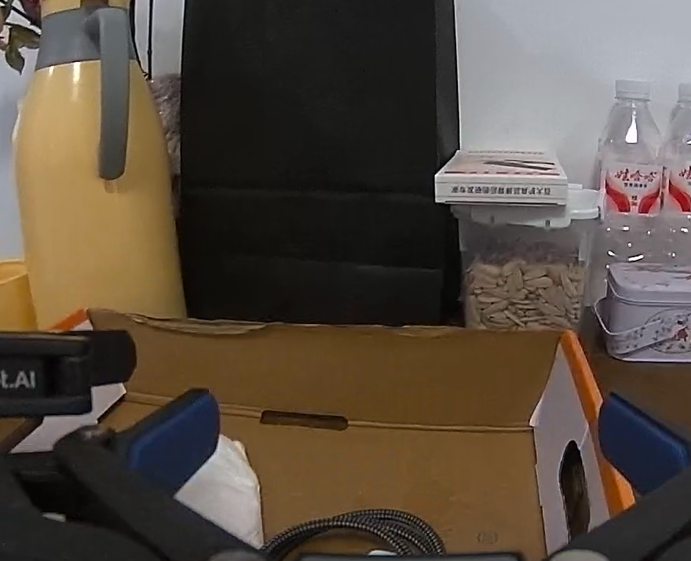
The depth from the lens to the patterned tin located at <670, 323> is 41.1cm.
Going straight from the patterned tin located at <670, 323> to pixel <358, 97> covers 31.5cm.
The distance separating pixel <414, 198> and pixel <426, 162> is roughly 3.1cm.
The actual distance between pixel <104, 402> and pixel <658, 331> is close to 42.3cm.
